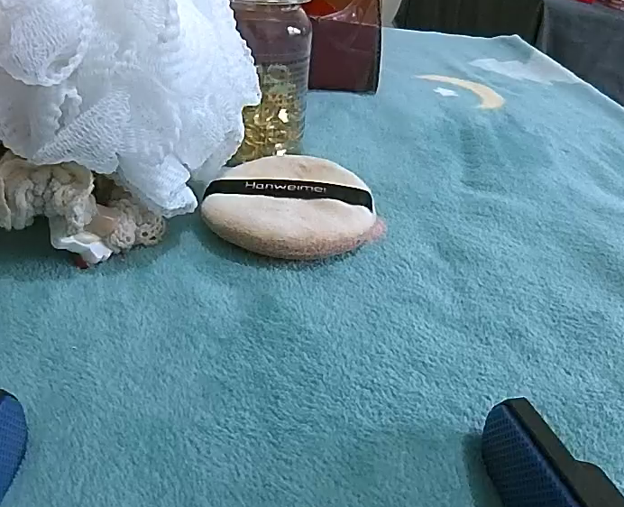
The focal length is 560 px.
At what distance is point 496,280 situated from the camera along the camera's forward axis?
0.538 ft

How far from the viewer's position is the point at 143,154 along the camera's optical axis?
13.0cm

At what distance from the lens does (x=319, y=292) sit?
151 mm

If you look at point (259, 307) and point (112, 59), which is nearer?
point (112, 59)

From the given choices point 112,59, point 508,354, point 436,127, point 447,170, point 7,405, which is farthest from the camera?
point 436,127

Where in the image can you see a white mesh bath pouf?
(104, 63)

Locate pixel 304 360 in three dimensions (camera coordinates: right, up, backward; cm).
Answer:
(-0.2, -2.5, -12.8)

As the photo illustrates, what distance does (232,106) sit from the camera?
143mm

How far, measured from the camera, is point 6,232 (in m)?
0.159

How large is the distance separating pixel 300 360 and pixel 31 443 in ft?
0.207

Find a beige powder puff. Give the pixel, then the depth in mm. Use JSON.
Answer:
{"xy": [289, 216], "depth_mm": 162}

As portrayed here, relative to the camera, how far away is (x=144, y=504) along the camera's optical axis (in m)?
0.091

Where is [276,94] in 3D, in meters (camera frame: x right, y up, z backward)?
(-0.013, 0.060, -0.205)

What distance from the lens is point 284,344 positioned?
132mm

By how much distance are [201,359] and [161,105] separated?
0.061 m

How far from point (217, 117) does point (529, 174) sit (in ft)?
0.508

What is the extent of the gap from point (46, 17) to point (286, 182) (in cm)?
9.1

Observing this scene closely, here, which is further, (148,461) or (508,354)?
(508,354)

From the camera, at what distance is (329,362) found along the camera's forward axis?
12.9cm

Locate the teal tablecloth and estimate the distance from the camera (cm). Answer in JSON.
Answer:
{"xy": [527, 253], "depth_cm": 17.9}
